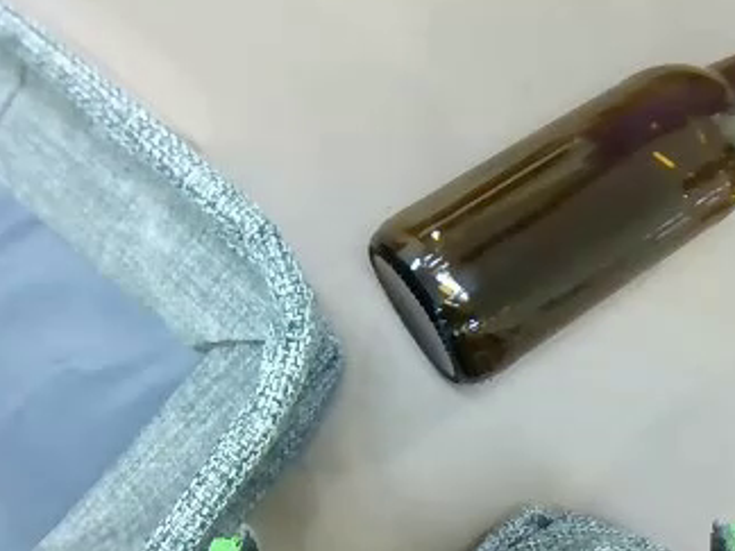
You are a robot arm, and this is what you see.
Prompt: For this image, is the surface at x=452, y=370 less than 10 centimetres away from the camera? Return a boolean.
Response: false

